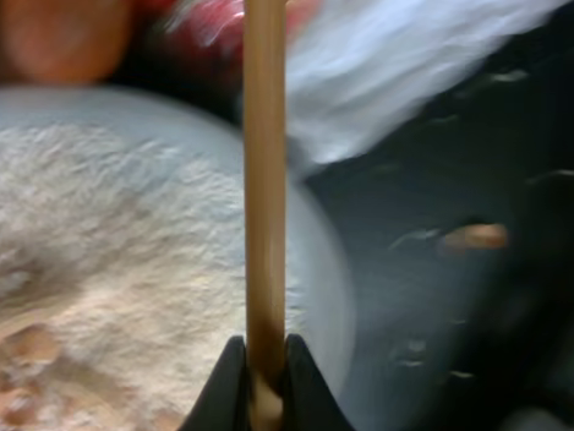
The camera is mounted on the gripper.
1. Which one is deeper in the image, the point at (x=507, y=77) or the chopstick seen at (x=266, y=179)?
the point at (x=507, y=77)
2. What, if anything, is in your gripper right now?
I am holding a thin, light-brown stick that looks wooden.
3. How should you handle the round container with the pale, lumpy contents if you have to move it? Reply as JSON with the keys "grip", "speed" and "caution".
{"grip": "hold it securely by the rim or sides", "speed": "slow and steady", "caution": "keep it level so the contents don't spill"}
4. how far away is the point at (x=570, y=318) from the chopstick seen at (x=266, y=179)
about 0.197 m
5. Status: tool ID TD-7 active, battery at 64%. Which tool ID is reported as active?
The active tool ID is TD-7.
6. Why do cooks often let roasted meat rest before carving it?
Resting helps the meat hold on to its juices, so less runs out when it is cut.
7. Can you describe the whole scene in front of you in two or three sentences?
A round, pale container holding something whitish and lumpy with brownish patches sits on the left. Above it are blurry orange and red items beside a crumpled white sheet-like material. The right side is a dark surface with a small orange-brown piece on it, and the background is out of focus.
